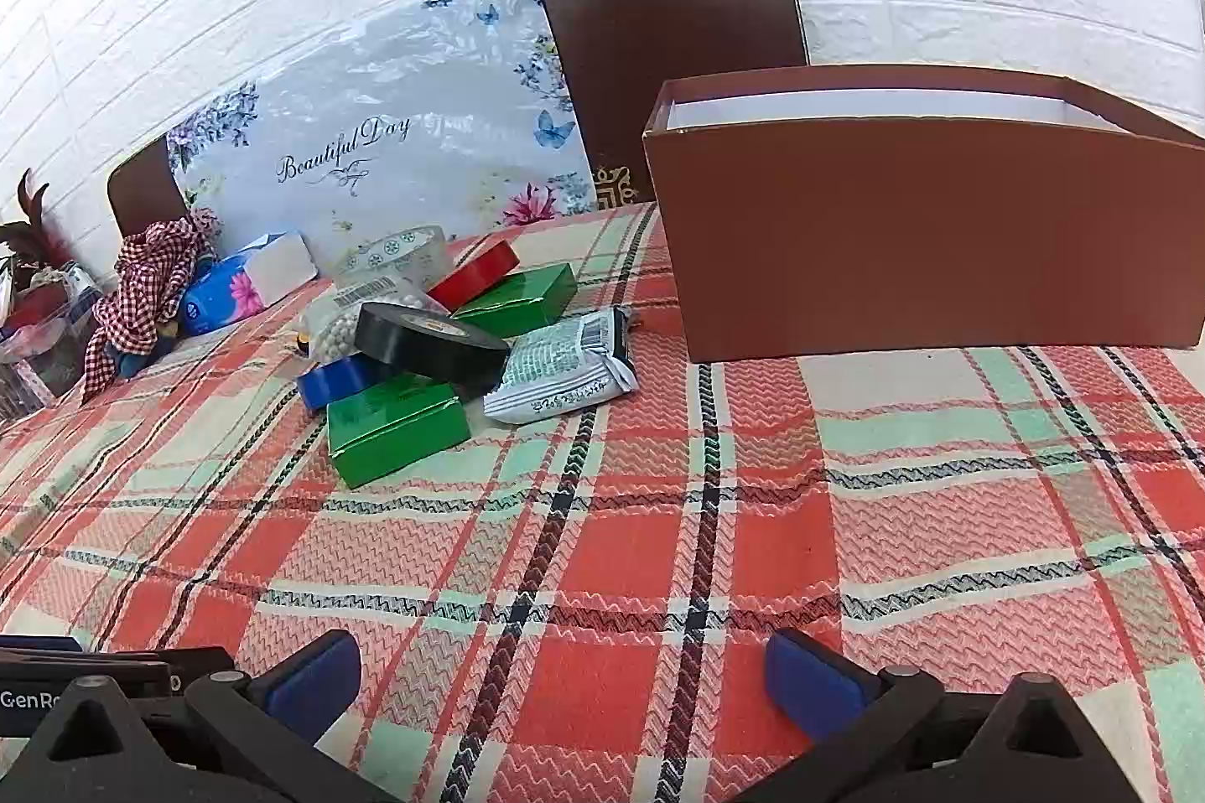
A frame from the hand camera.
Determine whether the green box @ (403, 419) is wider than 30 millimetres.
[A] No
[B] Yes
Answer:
[B]
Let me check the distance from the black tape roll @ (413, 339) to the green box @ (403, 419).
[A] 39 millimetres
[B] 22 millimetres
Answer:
[A]
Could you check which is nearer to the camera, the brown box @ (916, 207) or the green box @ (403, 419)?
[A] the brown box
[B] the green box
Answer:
[A]
